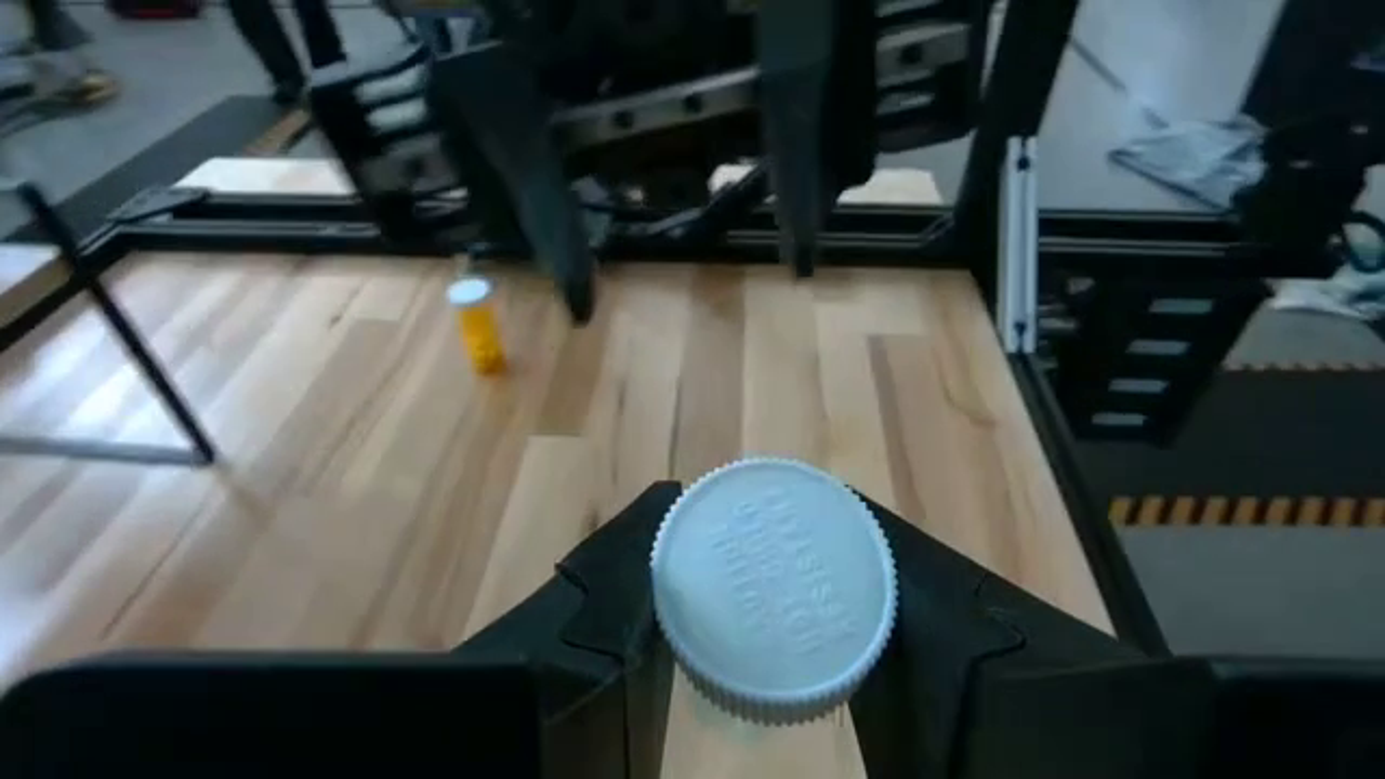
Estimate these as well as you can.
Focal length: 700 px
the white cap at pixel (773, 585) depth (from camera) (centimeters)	7
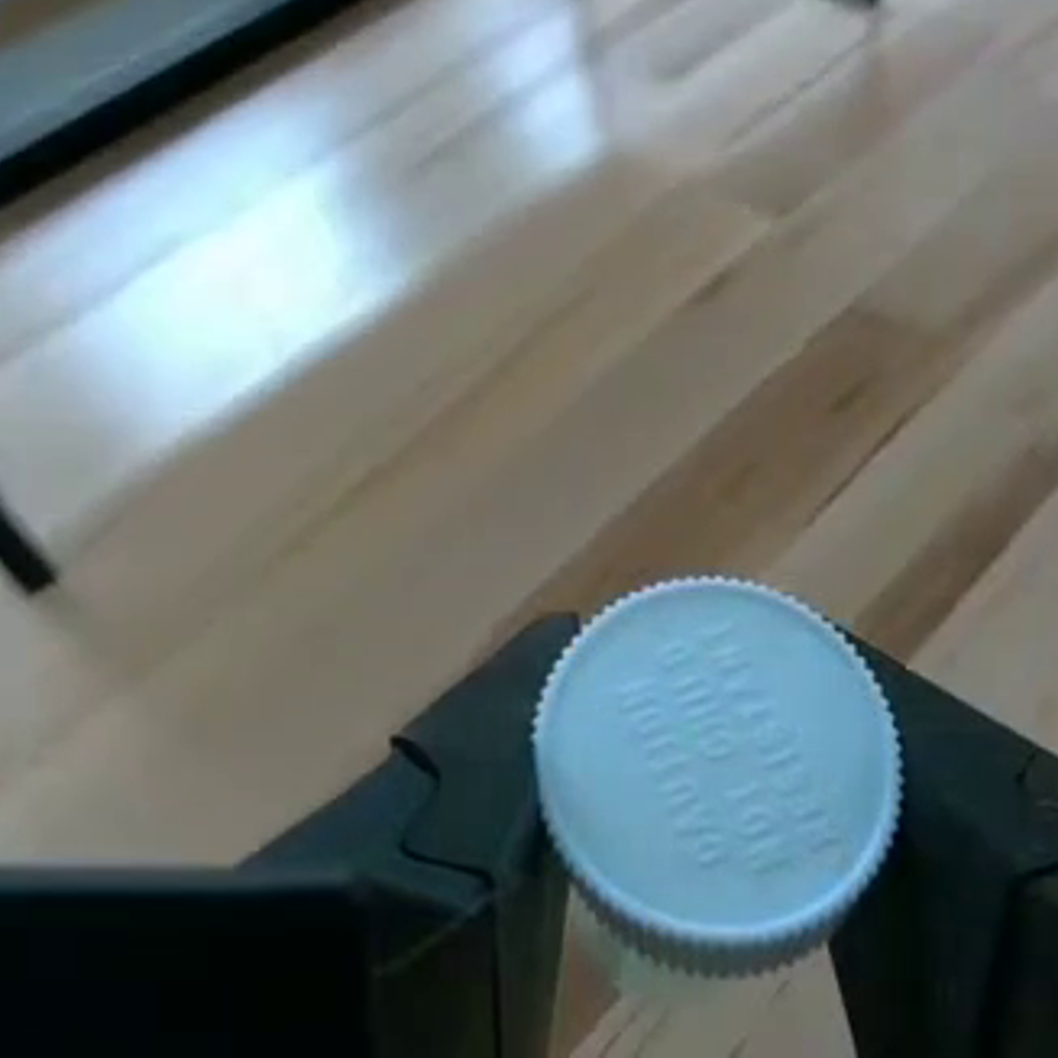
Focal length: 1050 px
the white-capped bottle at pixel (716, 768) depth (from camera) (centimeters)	7
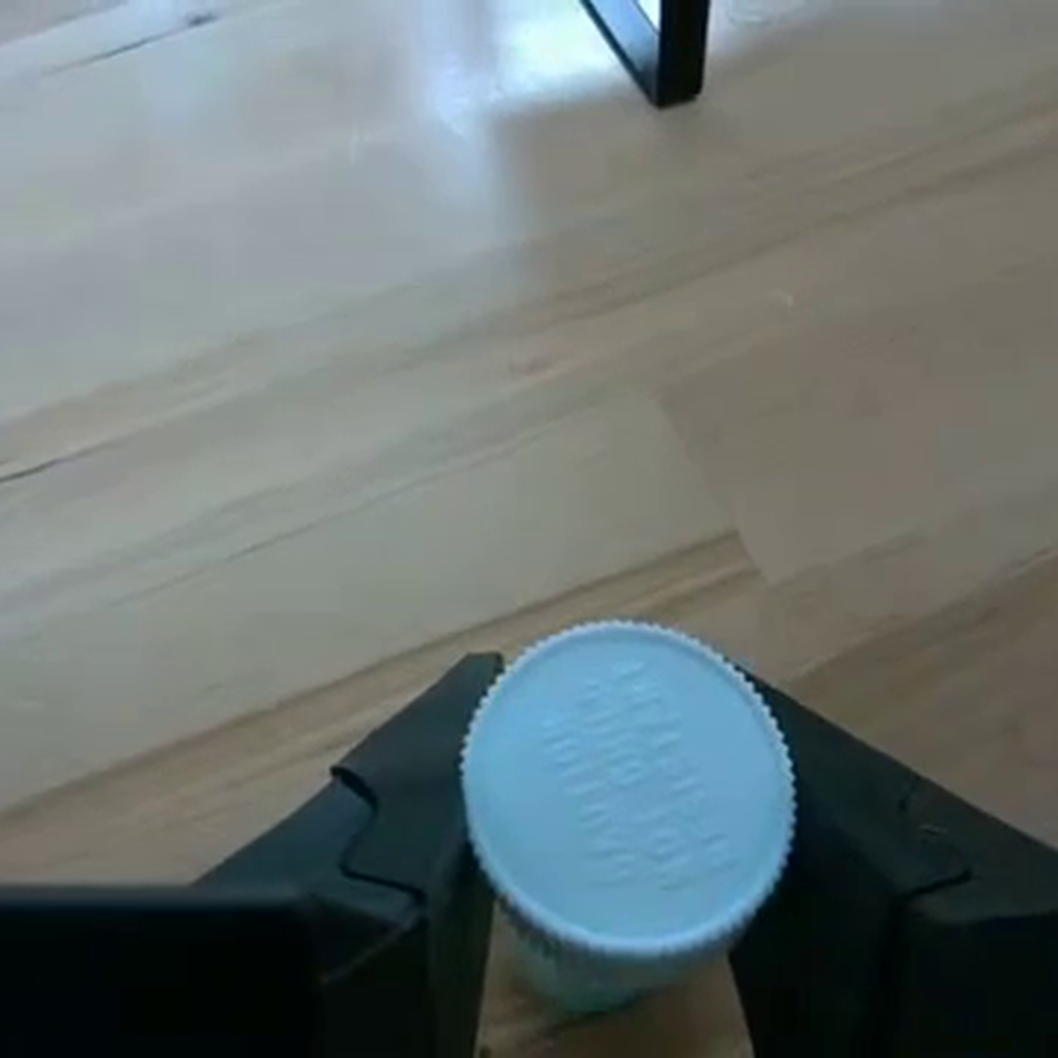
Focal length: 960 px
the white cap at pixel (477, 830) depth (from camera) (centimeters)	7
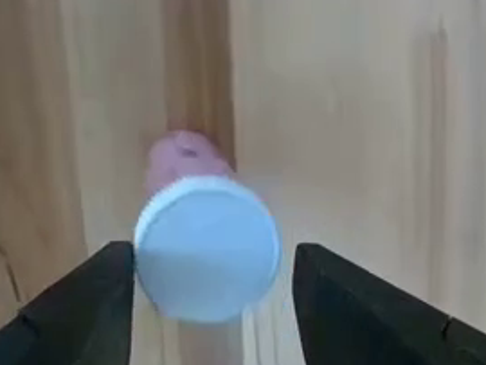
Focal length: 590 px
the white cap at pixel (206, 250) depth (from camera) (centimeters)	10
